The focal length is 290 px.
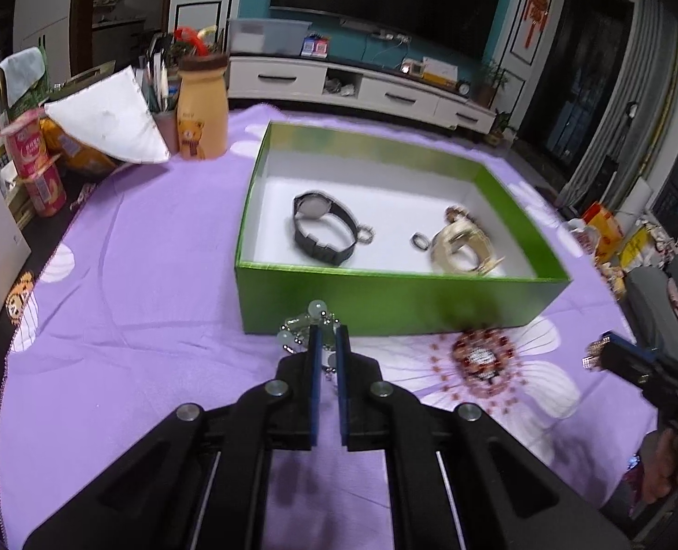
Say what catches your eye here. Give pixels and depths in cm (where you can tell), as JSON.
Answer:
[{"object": "black watch", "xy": [322, 227], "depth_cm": 27.6}, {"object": "cream watch", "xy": [461, 245], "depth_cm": 28.4}, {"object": "silvery bead chain", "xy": [301, 326]}, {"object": "green box", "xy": [396, 301], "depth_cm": 17.3}, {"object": "purple cloth", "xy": [142, 291], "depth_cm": 18.5}]

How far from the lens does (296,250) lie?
248 mm

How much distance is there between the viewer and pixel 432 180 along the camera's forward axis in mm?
338

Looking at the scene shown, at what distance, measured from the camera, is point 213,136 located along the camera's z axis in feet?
0.997

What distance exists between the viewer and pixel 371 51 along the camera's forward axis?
1593 mm

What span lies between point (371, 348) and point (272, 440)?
14.3 cm

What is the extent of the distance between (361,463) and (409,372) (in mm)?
76

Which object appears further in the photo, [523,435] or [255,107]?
[255,107]

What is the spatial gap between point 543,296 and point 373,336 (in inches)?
6.22

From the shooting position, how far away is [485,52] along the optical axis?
158.1 cm

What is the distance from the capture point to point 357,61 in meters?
1.564

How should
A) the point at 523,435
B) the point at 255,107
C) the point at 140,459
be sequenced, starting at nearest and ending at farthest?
the point at 140,459, the point at 523,435, the point at 255,107

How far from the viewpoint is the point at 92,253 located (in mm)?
190

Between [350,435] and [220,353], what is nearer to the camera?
[350,435]

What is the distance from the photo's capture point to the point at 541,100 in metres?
1.897

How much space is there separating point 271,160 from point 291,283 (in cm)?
20.3

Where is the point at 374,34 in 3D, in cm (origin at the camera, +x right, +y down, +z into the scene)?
(27.5, -170.0, 147.1)

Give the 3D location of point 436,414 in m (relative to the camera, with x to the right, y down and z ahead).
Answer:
(0.030, 0.042, 0.075)
